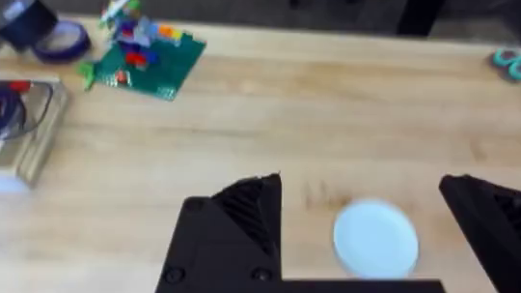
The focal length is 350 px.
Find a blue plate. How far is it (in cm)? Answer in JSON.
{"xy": [375, 237], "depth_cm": 48.1}
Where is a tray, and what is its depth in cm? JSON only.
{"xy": [15, 124], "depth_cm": 50.0}
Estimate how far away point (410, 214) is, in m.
0.509
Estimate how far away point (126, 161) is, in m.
0.528
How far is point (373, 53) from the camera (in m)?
0.713
